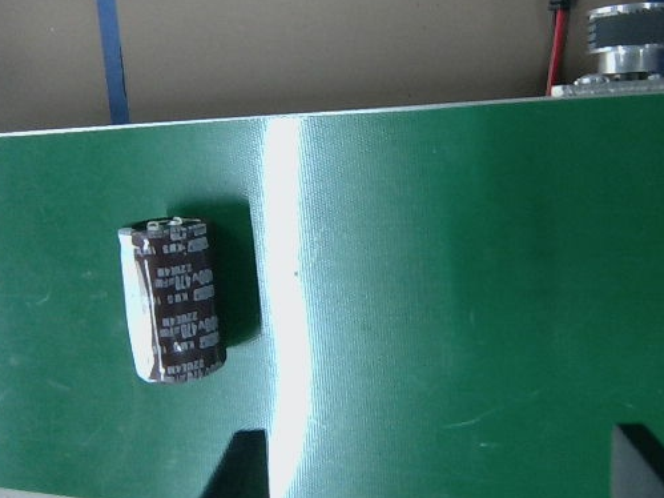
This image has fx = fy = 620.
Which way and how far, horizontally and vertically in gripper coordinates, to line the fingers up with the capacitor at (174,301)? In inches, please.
left: 3.4 in, then up: 1.0 in
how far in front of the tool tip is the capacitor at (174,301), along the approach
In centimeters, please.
5.4 cm
